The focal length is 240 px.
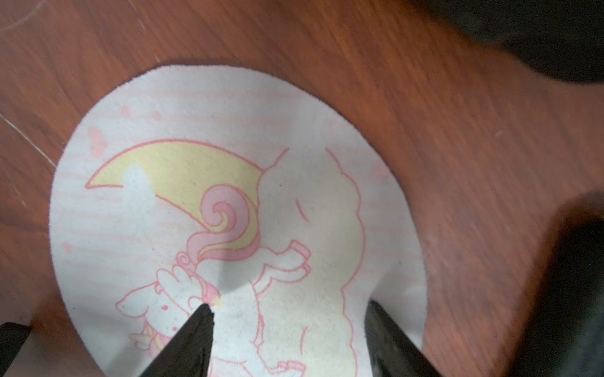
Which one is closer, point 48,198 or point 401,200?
point 401,200

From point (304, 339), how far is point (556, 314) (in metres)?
0.089

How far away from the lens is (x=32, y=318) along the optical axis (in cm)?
13.2

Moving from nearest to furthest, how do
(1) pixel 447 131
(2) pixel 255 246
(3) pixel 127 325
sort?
(1) pixel 447 131 → (2) pixel 255 246 → (3) pixel 127 325

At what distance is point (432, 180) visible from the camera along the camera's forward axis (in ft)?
0.271

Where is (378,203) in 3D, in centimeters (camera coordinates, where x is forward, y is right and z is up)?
(8.7, 2.7, -0.5)

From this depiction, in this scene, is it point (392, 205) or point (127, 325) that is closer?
point (392, 205)

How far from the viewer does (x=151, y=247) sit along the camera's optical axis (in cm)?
10.6

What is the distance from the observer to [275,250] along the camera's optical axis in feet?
0.320

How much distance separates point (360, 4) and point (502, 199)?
7.5 cm

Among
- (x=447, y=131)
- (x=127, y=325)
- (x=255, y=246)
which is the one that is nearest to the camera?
(x=447, y=131)

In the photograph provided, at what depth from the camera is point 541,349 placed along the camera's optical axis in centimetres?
8.5

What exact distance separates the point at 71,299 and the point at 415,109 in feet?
0.612

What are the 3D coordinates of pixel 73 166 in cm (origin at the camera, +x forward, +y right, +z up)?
(10.2, -10.4, 0.9)

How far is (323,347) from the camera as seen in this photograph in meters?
0.105

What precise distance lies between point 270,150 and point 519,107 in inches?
3.15

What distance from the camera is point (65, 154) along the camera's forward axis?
4.02 inches

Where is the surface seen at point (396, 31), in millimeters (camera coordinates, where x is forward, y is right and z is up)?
(74, 29, 45)

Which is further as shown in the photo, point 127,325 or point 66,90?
point 127,325

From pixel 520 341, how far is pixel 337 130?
99 mm

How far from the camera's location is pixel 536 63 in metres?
0.068

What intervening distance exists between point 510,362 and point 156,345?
158 millimetres

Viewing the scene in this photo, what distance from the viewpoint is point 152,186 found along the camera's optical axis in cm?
9.8
